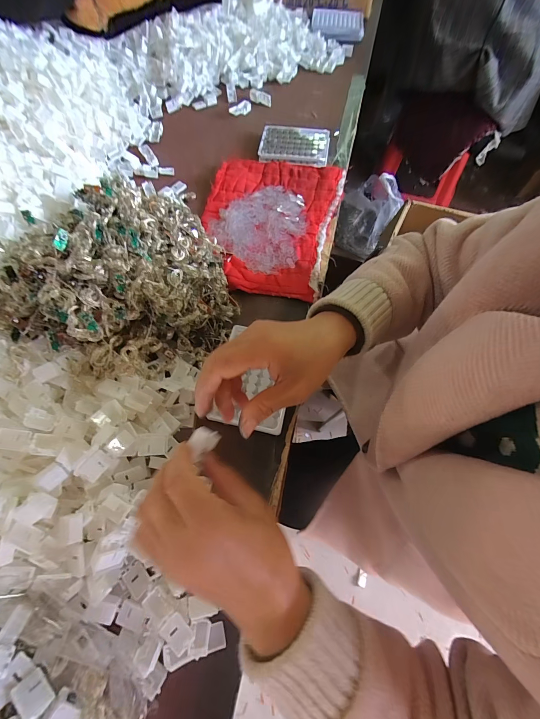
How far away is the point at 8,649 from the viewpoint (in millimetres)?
228

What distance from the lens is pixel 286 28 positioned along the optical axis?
2.410ft

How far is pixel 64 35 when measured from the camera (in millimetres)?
575

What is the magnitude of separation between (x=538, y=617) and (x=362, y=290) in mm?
251

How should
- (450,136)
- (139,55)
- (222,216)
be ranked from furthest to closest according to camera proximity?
(450,136) > (139,55) > (222,216)

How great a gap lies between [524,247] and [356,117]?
1.984ft

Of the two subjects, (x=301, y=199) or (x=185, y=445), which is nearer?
(x=185, y=445)

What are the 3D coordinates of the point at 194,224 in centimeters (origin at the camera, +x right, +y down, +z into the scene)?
(-12.6, -22.4, 48.6)

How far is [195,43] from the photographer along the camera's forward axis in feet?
2.159

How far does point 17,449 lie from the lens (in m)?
0.283

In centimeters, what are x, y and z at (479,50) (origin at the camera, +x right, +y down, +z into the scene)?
(61.4, -90.4, 85.6)

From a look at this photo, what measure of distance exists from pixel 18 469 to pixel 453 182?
5.295ft

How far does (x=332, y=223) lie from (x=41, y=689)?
62.3cm

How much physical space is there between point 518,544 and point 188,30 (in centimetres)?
101.9

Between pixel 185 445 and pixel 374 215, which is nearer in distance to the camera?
pixel 185 445

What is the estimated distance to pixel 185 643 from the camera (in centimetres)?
26.3

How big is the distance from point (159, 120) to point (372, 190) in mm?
1069

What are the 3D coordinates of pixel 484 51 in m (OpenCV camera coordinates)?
(0.629, -0.906, 0.859)

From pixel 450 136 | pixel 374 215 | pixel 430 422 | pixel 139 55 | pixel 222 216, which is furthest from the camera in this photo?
pixel 374 215

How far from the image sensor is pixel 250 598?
18.3 centimetres

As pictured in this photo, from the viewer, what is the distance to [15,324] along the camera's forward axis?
12.59 inches

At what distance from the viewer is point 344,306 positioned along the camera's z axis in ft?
0.902

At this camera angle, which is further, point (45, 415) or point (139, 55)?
point (139, 55)
